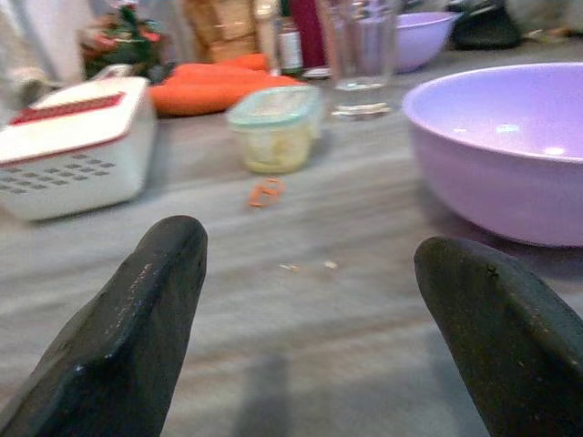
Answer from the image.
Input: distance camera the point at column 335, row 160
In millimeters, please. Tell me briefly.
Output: Estimated at 260mm.
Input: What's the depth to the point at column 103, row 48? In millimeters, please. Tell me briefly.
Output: 498mm, roughly.
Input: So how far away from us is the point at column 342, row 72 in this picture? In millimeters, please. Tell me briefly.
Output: Approximately 357mm.
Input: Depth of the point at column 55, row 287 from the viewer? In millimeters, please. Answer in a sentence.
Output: I'd estimate 181mm.
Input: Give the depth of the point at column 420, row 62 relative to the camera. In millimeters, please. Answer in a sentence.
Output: The camera is 468mm from the point at column 420, row 62.
